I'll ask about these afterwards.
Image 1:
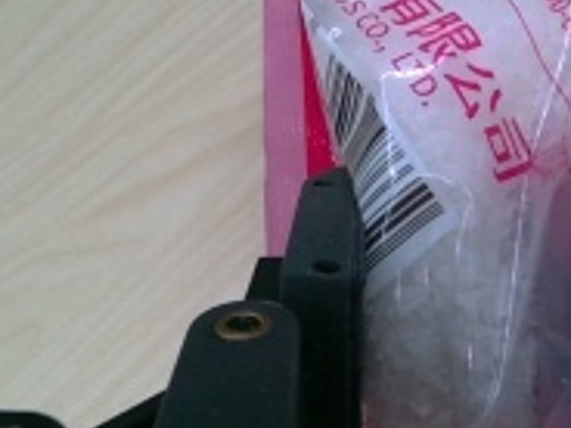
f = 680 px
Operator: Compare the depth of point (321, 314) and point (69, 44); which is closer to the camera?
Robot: Point (321, 314).
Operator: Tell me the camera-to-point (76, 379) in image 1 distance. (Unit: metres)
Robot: 0.200 metres.
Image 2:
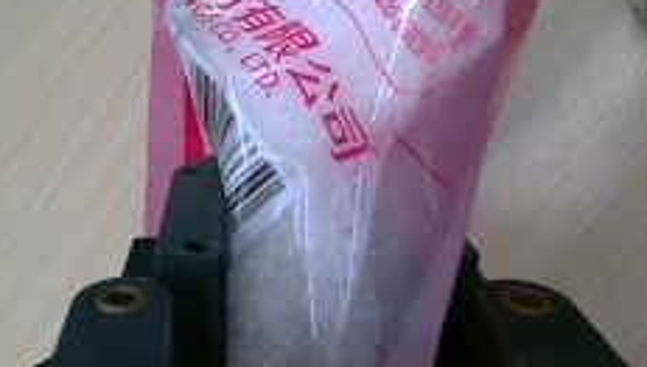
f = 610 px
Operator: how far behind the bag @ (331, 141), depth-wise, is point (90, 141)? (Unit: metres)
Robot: 0.215 metres.
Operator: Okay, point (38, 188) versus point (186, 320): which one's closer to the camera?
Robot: Point (186, 320).
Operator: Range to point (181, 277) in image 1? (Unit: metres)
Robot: 0.205 metres.
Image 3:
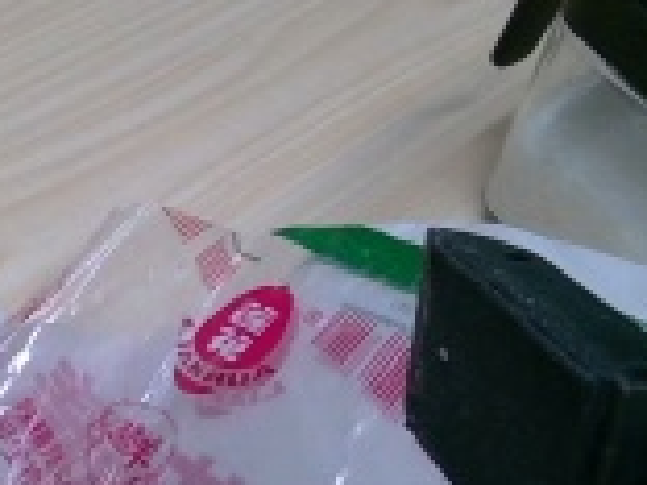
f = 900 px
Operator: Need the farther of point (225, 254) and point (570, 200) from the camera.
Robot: Point (570, 200).
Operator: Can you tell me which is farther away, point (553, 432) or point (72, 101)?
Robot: Point (72, 101).
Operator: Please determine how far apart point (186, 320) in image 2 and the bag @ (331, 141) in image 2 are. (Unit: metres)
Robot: 0.031 metres.
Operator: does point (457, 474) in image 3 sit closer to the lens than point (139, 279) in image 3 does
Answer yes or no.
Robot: Yes.
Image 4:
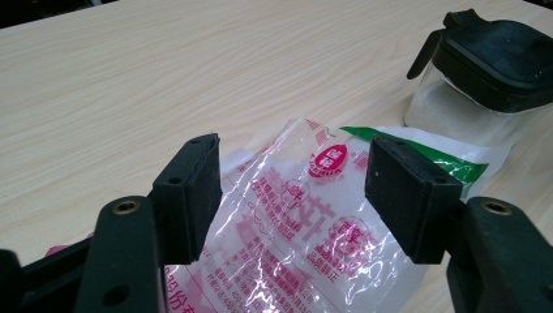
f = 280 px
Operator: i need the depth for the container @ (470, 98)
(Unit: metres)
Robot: 0.191 metres.
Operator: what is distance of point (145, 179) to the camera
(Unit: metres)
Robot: 0.224 metres.
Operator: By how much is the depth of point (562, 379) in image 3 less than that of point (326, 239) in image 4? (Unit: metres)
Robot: 0.063 metres.
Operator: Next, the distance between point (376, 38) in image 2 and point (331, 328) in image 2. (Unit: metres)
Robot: 0.041 metres.
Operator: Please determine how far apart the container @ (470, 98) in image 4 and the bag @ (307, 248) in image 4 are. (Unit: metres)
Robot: 0.152 metres.
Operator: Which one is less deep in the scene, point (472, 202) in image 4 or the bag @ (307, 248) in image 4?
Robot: Point (472, 202) in image 4.
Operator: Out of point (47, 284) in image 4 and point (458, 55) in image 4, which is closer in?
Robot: Point (47, 284) in image 4.
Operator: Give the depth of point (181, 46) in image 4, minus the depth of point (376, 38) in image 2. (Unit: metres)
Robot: 0.260 metres.
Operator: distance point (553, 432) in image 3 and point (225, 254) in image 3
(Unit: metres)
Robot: 0.116 metres.
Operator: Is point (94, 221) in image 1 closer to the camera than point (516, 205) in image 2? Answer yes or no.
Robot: No.
